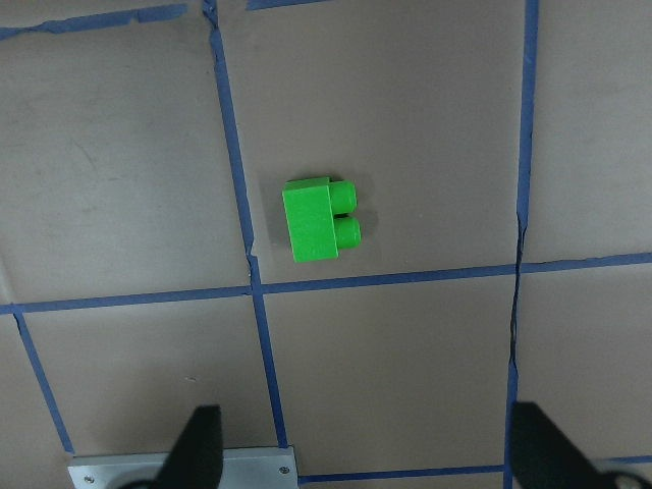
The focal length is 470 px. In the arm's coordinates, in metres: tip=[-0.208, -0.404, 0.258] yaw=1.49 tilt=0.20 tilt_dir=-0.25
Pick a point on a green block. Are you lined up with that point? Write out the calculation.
Green block: at (318, 203)
Spot straight below the gripper: (352, 224)
Gap right in the picture: about -0.027 m
Gap up in the picture: about 0.020 m
Picture right, in the arm's axes = (cos(yaw), sin(yaw)) = (cos(1.49), sin(1.49)) = (0.081, 0.997)
Picture up, in the arm's axes = (-sin(yaw), cos(yaw)) = (-0.997, 0.081)
Move = gap right * picture right + gap up * picture up = -0.027 * (0.081, 0.997) + 0.020 * (-0.997, 0.081) = (-0.022, -0.025) m
New position = tip + move = (-0.208, -0.404) + (-0.022, -0.025) = (-0.230, -0.429) m
Distance to move = sqrt((-0.022)^2 + (-0.025)^2) = 0.033 m
Lined up (within 0.02 m)? 0.033 >= 0.02, so no
